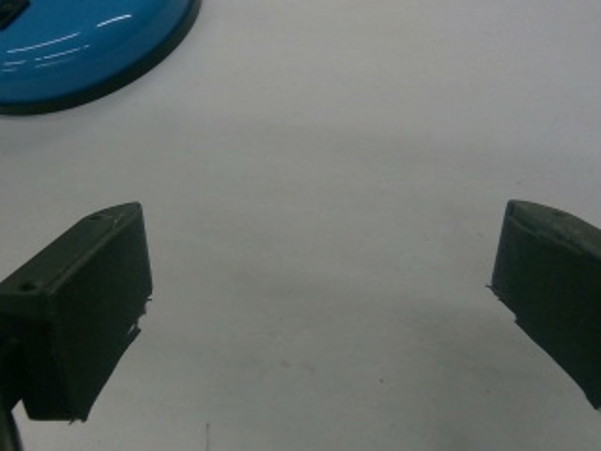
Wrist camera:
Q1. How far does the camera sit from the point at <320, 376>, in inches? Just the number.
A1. 4.6

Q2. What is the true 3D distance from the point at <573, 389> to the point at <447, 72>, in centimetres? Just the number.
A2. 12.6

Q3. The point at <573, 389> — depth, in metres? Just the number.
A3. 0.109

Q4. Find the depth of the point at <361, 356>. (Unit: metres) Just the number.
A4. 0.119

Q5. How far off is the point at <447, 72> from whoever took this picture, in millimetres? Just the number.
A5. 173

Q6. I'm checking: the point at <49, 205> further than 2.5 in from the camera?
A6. yes

